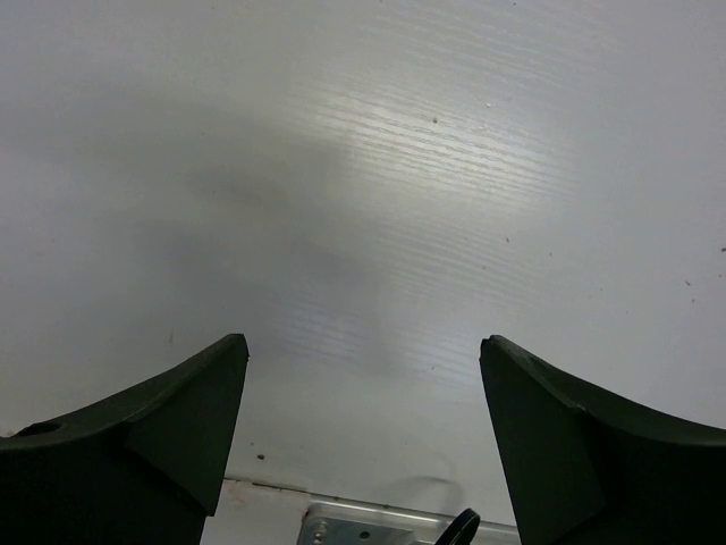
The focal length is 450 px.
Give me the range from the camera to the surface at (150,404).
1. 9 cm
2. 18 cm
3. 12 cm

1. 9 cm

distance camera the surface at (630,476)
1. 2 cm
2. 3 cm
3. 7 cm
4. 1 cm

3. 7 cm

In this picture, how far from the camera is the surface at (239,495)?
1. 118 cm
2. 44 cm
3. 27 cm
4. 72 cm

3. 27 cm

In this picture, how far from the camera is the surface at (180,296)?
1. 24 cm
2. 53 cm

1. 24 cm

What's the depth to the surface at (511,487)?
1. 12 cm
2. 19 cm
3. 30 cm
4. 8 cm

1. 12 cm

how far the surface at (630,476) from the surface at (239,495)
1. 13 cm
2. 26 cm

2. 26 cm

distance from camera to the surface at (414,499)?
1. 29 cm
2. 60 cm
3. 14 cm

1. 29 cm

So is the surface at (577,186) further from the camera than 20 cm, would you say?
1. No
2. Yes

2. Yes

